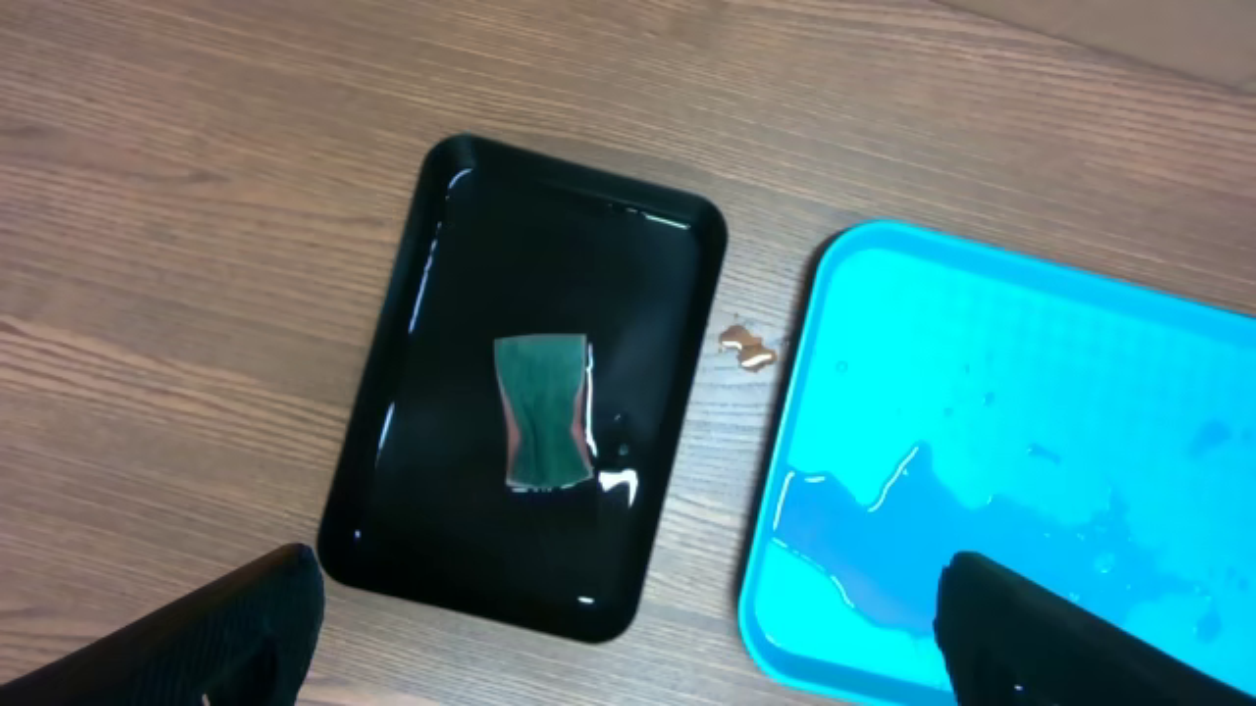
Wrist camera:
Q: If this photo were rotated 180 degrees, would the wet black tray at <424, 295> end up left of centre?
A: No
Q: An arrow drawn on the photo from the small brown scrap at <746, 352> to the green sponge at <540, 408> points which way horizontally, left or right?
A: Left
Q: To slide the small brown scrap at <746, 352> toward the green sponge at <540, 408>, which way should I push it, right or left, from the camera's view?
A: Left
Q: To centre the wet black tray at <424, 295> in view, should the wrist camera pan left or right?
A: Left
